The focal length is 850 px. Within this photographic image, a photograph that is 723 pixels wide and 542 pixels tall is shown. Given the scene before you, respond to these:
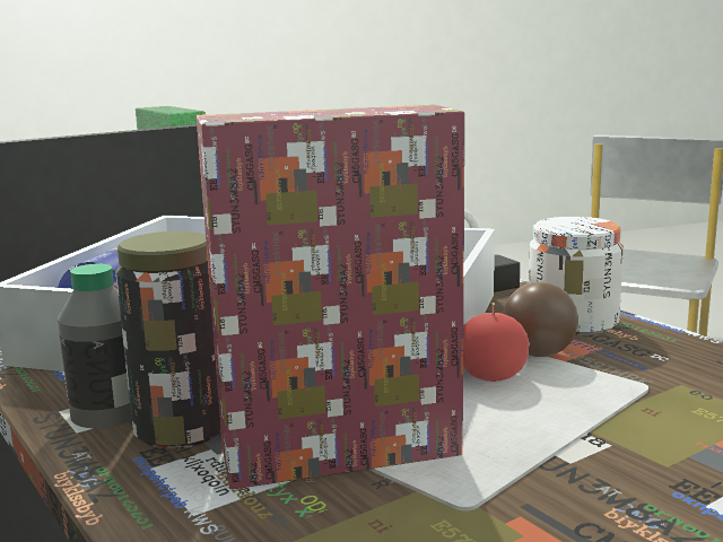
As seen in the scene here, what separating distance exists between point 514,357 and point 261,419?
0.234m

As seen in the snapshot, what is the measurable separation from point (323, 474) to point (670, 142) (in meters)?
2.467

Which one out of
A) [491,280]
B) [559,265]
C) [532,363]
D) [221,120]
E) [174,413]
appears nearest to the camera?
[221,120]

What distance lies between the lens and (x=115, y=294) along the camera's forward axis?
0.646 m

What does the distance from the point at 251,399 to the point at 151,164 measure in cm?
79.2

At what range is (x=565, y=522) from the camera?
50.6 cm

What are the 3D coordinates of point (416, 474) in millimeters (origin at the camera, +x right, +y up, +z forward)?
(36, -135, 561)

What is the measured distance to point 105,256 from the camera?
789mm

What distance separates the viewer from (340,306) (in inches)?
21.01

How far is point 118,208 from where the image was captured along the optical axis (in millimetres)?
1237

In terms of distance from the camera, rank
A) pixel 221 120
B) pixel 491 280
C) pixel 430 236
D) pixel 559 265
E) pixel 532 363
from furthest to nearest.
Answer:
pixel 491 280
pixel 559 265
pixel 532 363
pixel 430 236
pixel 221 120

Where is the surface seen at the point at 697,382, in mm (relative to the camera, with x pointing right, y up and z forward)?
(279, -92, 698)

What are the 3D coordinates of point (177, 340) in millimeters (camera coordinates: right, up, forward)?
(-126, -48, 585)

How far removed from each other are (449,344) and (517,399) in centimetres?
14.0

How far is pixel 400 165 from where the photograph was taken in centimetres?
51.9

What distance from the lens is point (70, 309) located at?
63.3cm

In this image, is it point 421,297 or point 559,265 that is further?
point 559,265

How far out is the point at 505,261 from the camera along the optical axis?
961 mm

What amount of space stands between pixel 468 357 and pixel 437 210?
0.193 metres

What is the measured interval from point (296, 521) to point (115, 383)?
0.672 feet

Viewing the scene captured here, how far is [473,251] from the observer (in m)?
0.824

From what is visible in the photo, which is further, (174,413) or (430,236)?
(174,413)
